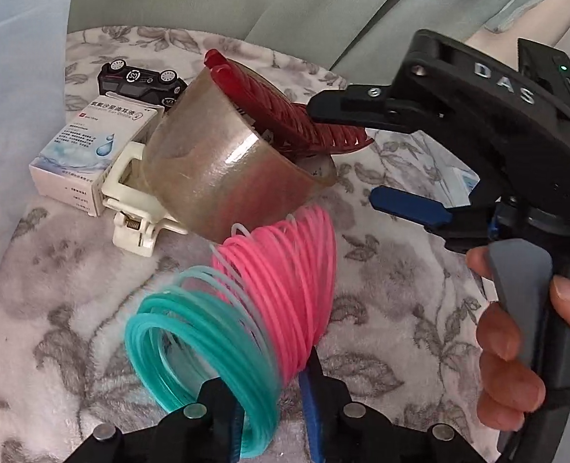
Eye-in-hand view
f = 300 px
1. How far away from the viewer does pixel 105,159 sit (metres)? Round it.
That's 0.13 m.
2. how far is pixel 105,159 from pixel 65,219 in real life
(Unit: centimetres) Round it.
roughly 4 cm
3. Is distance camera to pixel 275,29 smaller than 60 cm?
yes
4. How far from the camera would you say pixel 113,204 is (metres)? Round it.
It's roughly 0.12 m from the lens.
